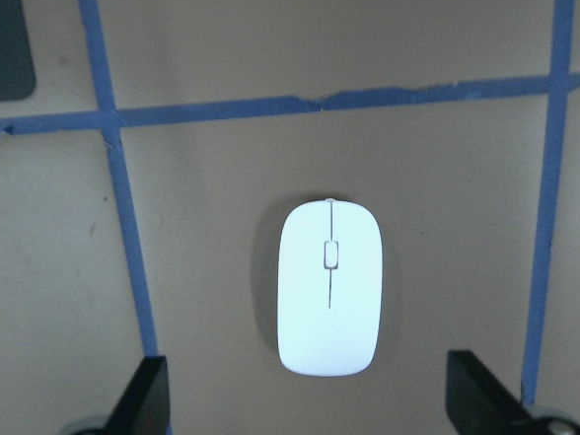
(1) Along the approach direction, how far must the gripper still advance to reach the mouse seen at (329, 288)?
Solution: 9.4 cm
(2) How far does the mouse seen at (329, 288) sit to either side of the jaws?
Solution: right: 2.1 cm
